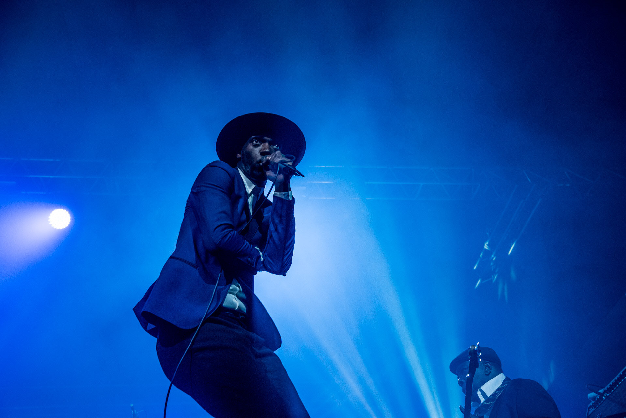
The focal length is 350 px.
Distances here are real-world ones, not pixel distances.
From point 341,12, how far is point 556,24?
2592 mm

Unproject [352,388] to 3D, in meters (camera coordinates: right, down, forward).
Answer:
(0.67, 3.08, 5.94)

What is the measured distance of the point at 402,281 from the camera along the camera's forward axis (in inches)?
261

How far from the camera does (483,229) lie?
6.64 m

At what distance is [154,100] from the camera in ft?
15.2

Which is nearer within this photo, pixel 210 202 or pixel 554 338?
pixel 210 202

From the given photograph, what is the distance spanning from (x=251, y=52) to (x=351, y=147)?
6.69 feet

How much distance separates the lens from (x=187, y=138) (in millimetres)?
5180

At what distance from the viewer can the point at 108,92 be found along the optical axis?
4.53m

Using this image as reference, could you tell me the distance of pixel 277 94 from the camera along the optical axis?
15.3 ft

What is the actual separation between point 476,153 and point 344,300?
3.43m

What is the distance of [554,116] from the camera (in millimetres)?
5148

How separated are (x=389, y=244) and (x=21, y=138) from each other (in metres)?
6.17

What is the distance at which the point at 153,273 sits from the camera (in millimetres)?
6242

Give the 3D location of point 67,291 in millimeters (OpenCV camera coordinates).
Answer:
(-4360, 1461, 6160)

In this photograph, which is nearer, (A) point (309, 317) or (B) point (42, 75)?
(B) point (42, 75)

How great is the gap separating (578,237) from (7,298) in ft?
33.5

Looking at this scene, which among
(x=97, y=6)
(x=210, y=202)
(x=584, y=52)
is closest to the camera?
(x=210, y=202)

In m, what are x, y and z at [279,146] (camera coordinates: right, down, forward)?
(-0.16, -0.30, 1.66)

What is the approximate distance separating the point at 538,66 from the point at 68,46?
5.80 metres

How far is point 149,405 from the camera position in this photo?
6.29 meters

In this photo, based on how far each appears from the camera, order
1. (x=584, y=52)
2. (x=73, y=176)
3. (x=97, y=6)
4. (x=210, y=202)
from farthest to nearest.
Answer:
(x=73, y=176) → (x=584, y=52) → (x=97, y=6) → (x=210, y=202)

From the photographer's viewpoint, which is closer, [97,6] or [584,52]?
[97,6]
